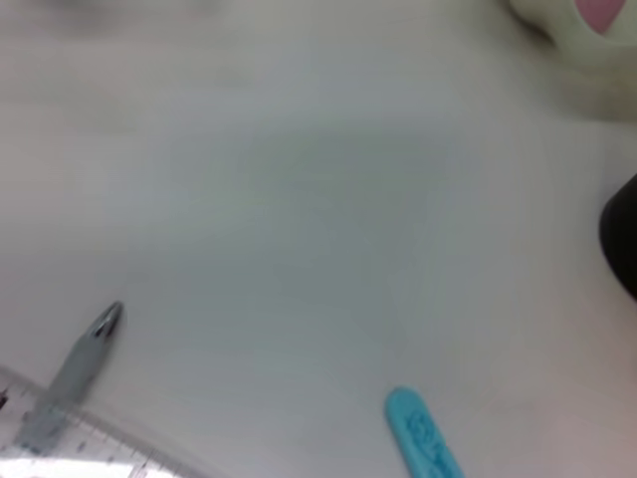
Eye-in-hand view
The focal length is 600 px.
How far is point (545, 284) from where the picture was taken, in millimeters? Its depth is about 267 millimeters.
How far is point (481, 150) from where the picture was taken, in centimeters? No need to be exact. 30 centimeters or so.
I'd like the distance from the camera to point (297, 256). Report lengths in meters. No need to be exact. It's roughly 0.25 meters from the lens.
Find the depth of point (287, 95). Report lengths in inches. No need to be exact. Roughly 12 inches from the viewpoint.
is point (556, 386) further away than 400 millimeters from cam No
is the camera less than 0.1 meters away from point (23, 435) No
